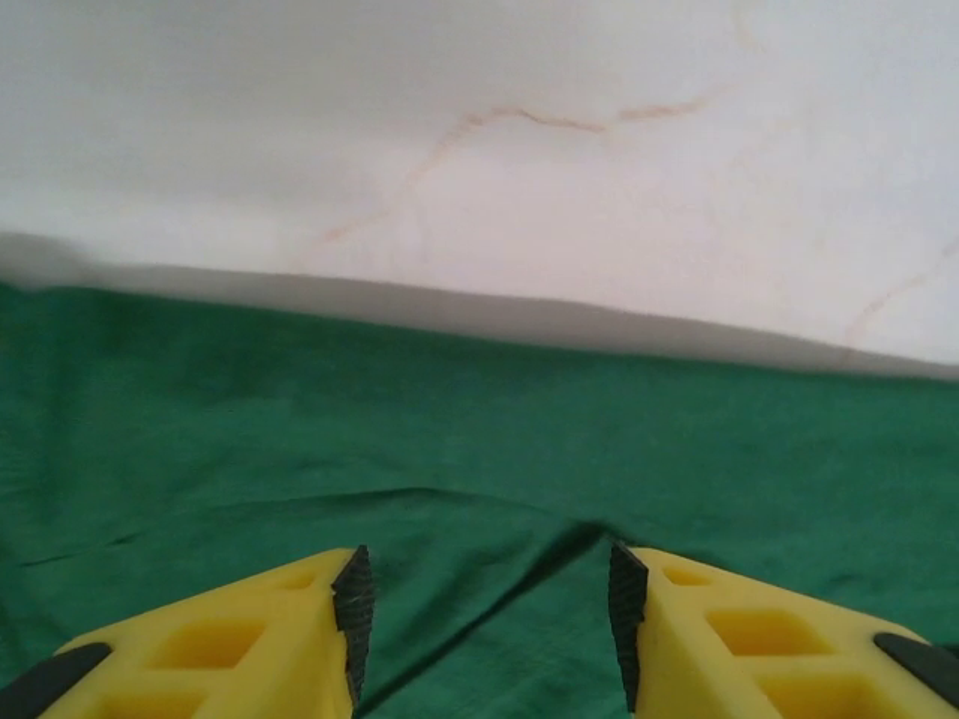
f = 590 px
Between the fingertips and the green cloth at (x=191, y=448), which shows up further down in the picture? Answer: the fingertips
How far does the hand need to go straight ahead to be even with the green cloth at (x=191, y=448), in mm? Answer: 65
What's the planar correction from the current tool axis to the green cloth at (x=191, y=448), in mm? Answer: 82 left, 20 down
